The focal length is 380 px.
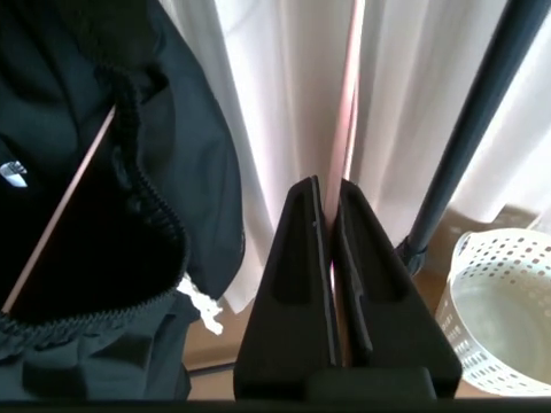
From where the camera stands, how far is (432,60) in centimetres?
56.8

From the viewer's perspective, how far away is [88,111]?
0.29 meters

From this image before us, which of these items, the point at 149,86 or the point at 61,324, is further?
the point at 149,86

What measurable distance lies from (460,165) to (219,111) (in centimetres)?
28.3

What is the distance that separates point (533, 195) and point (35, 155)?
1.08 m

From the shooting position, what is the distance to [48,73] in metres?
0.26

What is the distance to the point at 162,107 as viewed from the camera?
31.2 centimetres

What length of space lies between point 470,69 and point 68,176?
543 millimetres

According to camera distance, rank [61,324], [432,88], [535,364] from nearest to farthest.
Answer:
1. [61,324]
2. [432,88]
3. [535,364]

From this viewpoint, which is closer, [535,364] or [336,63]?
[336,63]

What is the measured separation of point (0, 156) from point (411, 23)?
0.51 m

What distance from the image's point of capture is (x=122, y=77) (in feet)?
0.81

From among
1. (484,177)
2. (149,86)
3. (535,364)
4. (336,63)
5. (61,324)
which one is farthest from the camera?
(535,364)

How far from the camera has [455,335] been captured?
2.835 ft

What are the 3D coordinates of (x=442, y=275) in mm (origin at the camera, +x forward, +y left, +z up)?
(1177, -536, -222)

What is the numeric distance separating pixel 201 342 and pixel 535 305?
98.8cm

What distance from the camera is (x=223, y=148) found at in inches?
17.92

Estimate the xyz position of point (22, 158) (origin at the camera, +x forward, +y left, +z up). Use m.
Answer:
(0.252, 0.163, 0.031)

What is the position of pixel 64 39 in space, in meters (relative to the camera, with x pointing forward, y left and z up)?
(0.258, 0.139, 0.111)

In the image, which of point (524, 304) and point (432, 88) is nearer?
point (432, 88)

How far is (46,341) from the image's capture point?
0.663ft

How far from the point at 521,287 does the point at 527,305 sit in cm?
6.0

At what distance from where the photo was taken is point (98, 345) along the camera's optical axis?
243 mm
